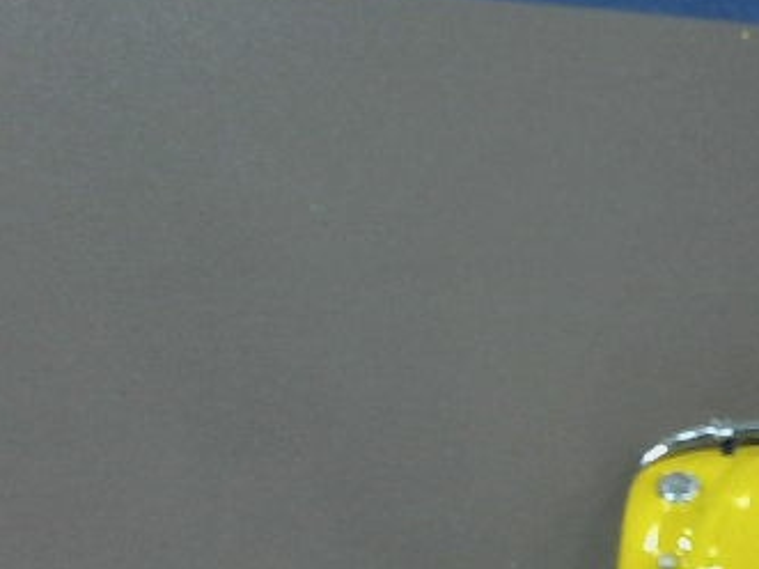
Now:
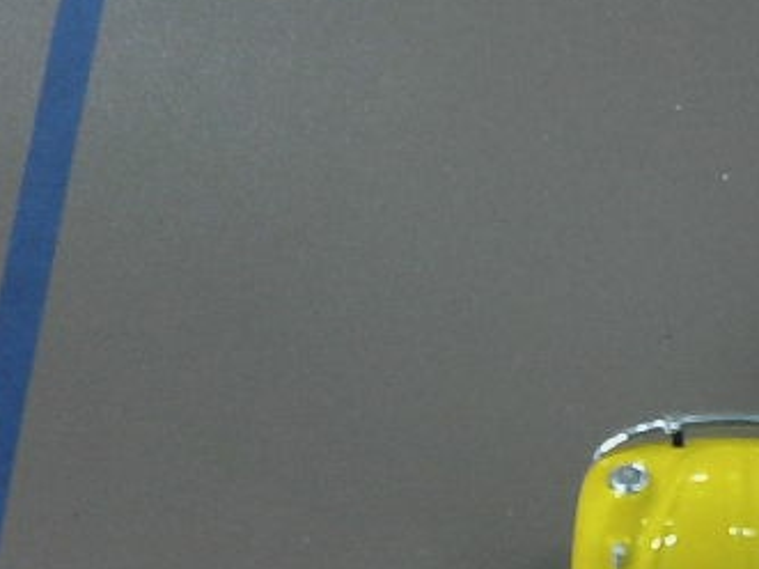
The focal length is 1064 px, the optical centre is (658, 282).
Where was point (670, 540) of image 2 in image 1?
moved
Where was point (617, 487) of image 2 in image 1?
moved
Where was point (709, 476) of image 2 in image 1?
moved
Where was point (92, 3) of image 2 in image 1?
out of view
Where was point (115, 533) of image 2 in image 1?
out of view
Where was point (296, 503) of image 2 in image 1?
out of view
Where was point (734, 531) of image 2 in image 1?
moved
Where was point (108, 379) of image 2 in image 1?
out of view
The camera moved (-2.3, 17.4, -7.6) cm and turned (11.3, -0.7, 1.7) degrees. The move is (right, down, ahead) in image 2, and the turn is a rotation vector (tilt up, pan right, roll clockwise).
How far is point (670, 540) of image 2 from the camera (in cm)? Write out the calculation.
Match in image 1: it moved, so can't triangulate
Depth ≈ 13.8 cm
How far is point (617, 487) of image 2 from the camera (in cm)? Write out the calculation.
Match in image 1: it moved, so can't triangulate
Depth ≈ 15.0 cm
